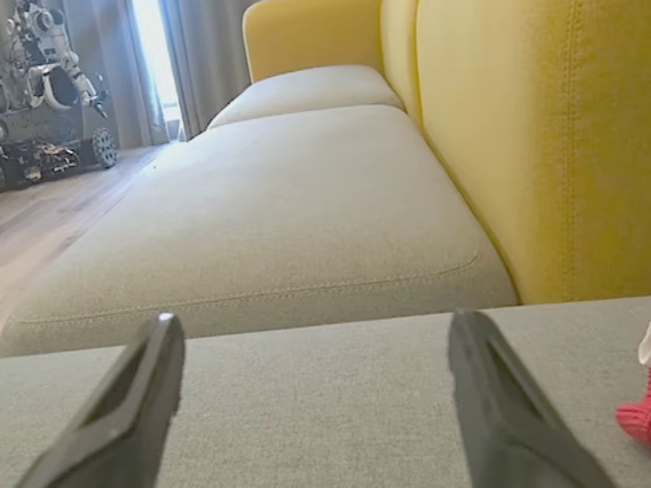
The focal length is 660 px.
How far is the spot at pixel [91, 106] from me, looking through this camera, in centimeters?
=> 337.9 centimeters, roughly.
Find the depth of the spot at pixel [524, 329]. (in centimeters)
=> Somewhere near 42.5 centimeters.
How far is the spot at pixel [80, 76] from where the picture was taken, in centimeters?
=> Roughly 335.4 centimeters.
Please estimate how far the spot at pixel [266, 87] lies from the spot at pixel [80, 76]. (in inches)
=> Close to 57.5 inches.
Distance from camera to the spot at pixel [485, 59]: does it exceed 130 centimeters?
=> No
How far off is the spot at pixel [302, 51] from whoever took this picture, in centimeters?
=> Approximately 290.5 centimeters.
